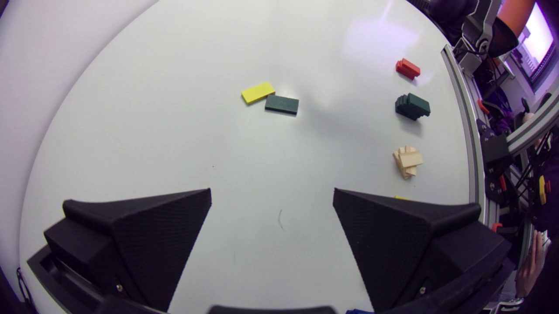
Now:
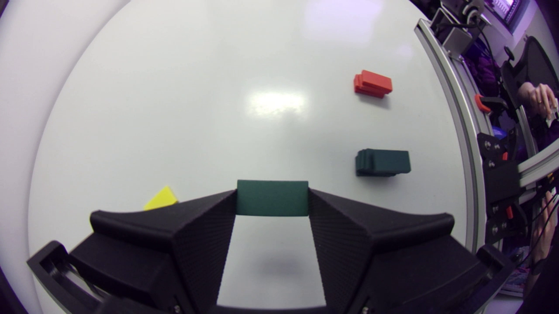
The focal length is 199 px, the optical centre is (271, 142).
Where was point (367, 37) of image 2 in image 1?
[406, 45]
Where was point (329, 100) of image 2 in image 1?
[380, 69]
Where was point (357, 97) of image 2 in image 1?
[397, 74]
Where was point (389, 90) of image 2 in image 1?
[418, 73]
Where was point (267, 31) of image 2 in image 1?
[341, 22]
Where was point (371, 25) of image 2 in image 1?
[410, 40]
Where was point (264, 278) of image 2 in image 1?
[335, 158]
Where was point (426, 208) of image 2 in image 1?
[440, 153]
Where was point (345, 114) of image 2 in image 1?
[389, 79]
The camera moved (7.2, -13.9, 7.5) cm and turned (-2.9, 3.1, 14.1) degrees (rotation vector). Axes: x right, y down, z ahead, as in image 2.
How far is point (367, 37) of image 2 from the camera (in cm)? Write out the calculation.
Same point in image 1: (406, 45)
Lens distortion: too large to triangulate
Depth ≈ 27.9 cm
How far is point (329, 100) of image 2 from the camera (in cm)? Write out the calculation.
Same point in image 1: (380, 69)
Lens distortion: too large to triangulate
Depth ≈ 22.7 cm
